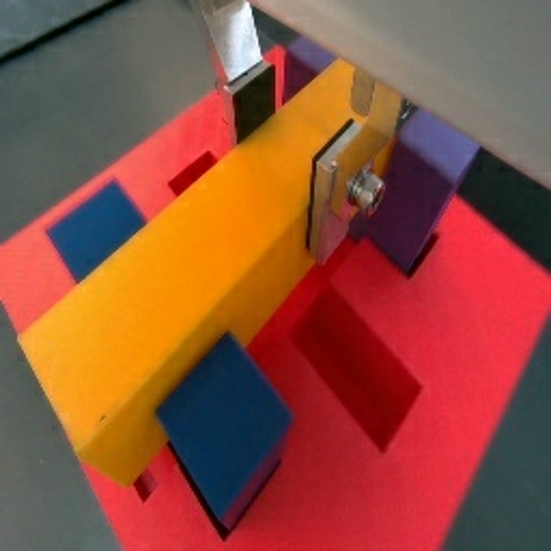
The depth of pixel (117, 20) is 36.4 cm.
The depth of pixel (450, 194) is 15.0 cm.
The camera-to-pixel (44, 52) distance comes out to 33.4 cm.
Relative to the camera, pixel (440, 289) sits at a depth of 18.6 cm.
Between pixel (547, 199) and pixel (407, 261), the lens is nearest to pixel (407, 261).
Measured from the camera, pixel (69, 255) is 11.8 cm away.
